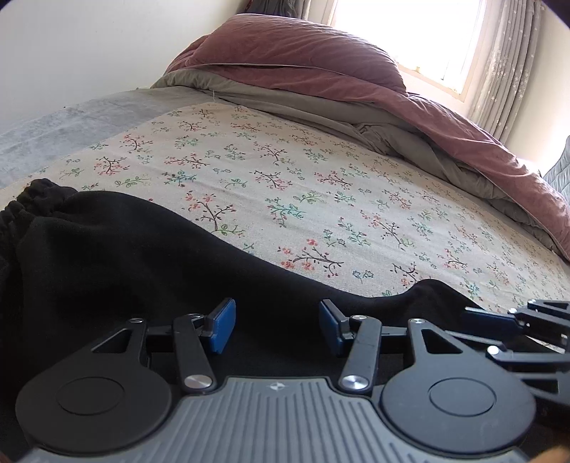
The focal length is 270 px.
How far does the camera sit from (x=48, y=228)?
0.337 feet

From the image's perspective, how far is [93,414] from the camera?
40 mm

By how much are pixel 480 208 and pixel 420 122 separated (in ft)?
0.911

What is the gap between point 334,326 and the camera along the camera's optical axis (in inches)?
4.20

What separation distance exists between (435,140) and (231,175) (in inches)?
22.59

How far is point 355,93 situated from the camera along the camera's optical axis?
0.593 metres

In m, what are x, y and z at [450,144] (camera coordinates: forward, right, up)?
(0.569, 0.467, 0.268)

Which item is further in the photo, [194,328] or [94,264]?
[94,264]

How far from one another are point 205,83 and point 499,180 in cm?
93.8

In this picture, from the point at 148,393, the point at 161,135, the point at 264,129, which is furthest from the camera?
the point at 264,129

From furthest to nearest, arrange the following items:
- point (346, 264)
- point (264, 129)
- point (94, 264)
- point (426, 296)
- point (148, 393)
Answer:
1. point (264, 129)
2. point (346, 264)
3. point (426, 296)
4. point (94, 264)
5. point (148, 393)

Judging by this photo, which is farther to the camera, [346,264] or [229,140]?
[229,140]

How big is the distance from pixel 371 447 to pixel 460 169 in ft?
2.616

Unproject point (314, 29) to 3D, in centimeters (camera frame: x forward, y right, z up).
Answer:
(61.9, 11.6, 66.7)

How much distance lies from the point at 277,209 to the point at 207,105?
1.403ft

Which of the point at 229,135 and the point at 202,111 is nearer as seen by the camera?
the point at 229,135

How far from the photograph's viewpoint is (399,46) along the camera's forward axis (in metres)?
1.742

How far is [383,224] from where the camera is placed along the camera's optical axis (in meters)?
0.325

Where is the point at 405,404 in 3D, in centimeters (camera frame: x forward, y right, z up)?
(4.8, 3.0, -3.7)

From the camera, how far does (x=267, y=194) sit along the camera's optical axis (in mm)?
310

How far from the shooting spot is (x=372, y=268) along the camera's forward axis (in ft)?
0.815

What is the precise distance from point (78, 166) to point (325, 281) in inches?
12.87

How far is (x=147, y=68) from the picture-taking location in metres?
1.157
